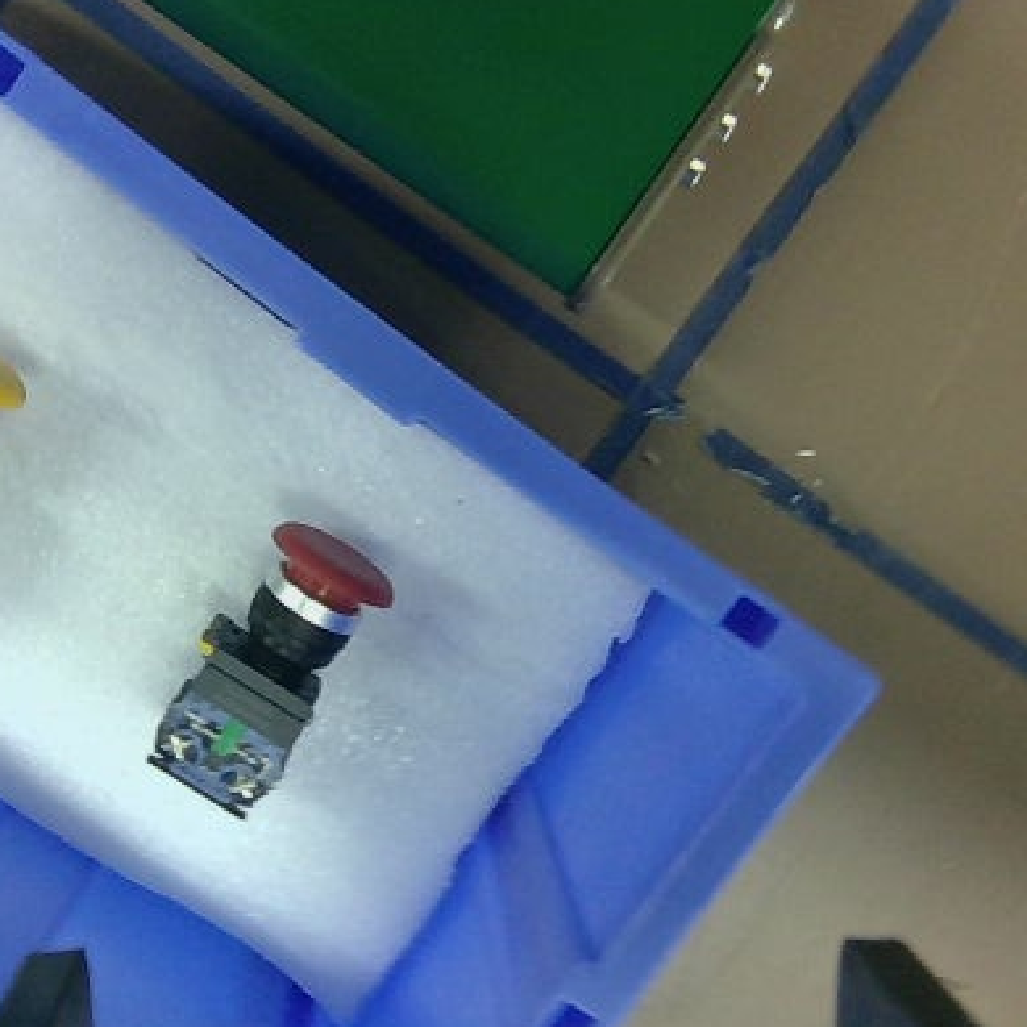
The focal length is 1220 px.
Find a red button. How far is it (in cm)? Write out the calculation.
Position in the image: (327, 567)
Edges: (274, 537), (389, 606)
Size in pixels = √((389 − 274)² + (606 − 537)²) = 134 px
Physical size ≈ 3.8 cm
Distance from the camera = focal length × physical size ÷ size in pixels = 1220 × 3.8 ÷ 134 = 34.6 cm
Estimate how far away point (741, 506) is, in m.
0.38
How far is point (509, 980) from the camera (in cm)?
31.2
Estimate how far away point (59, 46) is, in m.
0.37
